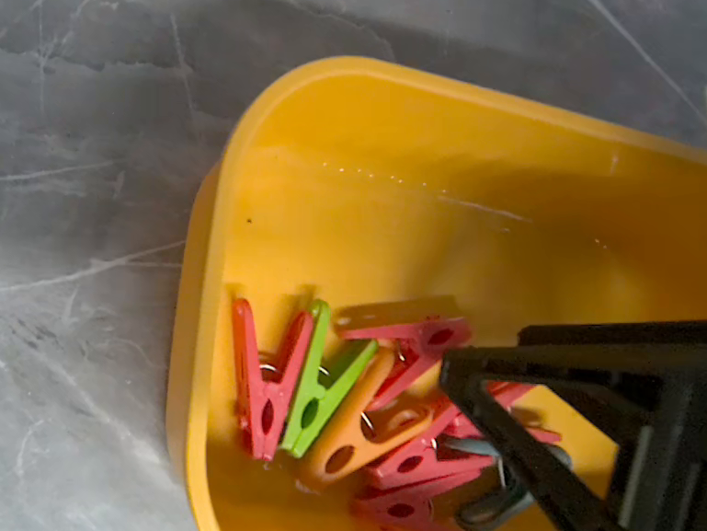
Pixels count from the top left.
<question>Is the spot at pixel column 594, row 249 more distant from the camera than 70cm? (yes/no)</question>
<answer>no</answer>
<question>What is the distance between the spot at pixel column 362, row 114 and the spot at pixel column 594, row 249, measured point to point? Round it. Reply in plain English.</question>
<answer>About 15cm, straight-line.</answer>
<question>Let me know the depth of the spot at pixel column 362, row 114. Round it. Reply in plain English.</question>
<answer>I'd say 23cm.</answer>
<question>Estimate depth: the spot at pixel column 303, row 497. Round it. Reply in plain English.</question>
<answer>Roughly 25cm from the viewpoint.</answer>
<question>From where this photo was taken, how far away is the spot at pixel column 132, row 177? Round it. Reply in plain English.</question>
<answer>I'd say 23cm.</answer>
